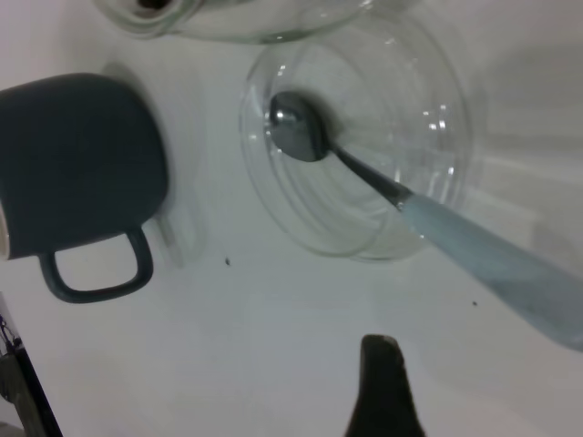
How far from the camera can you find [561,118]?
0.470 feet

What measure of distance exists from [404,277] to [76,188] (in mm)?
167

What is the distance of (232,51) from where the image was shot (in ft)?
0.77

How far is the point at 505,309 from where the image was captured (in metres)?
0.17

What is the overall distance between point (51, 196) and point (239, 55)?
114mm

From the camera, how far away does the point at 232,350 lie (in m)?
0.32

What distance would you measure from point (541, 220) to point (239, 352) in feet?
0.67

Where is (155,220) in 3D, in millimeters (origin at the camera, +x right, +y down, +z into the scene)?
(-82, -2, 348)

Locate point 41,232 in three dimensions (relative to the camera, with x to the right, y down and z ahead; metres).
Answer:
(-0.119, 0.004, 0.272)

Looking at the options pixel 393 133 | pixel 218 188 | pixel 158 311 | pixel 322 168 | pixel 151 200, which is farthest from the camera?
pixel 158 311

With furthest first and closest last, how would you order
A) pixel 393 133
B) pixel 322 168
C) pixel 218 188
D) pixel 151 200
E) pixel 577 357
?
pixel 151 200 > pixel 218 188 > pixel 322 168 > pixel 393 133 > pixel 577 357

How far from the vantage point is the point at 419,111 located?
0.17 m

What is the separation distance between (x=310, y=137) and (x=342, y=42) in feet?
0.12

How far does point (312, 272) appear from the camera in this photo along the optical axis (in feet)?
0.80

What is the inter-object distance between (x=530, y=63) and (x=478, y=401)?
116 millimetres

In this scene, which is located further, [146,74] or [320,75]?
[146,74]

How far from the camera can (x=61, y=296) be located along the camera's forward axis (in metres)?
0.29

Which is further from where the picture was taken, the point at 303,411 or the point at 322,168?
the point at 303,411

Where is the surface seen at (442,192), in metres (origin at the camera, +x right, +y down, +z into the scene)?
(0.050, -0.010, 0.178)

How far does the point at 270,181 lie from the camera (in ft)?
0.80

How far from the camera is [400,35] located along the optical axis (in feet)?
0.56

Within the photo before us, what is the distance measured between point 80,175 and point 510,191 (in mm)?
202
